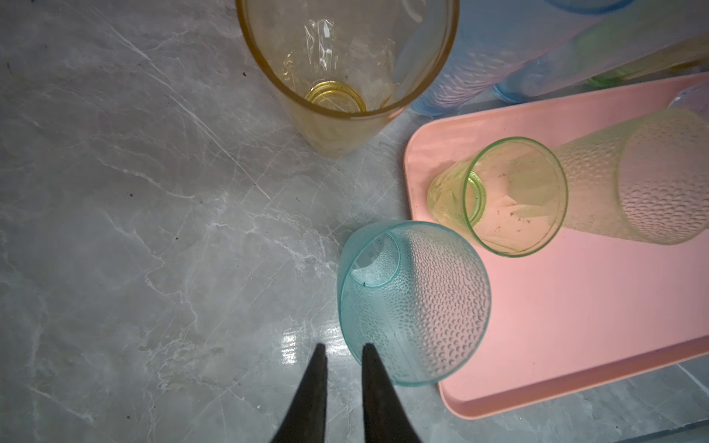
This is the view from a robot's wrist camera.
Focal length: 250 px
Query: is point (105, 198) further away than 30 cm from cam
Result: nope
